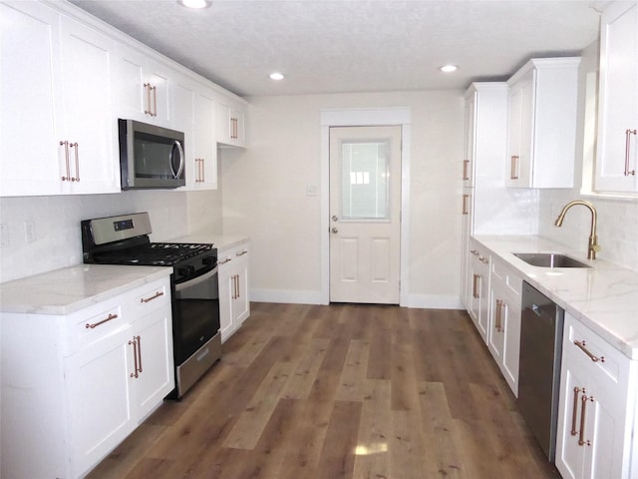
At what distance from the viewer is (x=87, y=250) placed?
3.03 metres

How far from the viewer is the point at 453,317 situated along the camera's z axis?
4918 mm

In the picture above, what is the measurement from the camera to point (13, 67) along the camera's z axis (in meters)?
2.07

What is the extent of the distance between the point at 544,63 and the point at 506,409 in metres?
2.44

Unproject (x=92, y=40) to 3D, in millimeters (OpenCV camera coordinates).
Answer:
(-1210, -1061, 2570)

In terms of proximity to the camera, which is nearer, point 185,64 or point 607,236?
point 607,236

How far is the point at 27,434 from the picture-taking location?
2.09m

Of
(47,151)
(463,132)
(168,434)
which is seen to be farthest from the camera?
(463,132)

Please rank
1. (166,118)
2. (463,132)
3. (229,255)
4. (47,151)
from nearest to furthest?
(47,151)
(166,118)
(229,255)
(463,132)

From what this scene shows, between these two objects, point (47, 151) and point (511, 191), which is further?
point (511, 191)

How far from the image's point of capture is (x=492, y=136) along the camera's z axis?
4371 mm

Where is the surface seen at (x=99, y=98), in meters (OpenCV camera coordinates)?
(-1.21, -0.78, 2.65)

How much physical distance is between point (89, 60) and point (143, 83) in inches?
21.0

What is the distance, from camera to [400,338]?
430 cm

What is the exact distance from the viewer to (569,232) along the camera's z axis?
365 centimetres

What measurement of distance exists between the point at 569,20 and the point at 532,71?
2.47ft

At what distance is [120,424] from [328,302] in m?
3.23

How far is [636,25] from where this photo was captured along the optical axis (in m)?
2.13

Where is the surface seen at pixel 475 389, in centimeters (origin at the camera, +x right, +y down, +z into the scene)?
(105, 101, 325)

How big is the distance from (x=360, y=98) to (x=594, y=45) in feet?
7.65

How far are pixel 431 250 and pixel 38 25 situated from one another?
405 cm

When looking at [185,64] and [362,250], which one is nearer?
[185,64]

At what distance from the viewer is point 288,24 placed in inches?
114
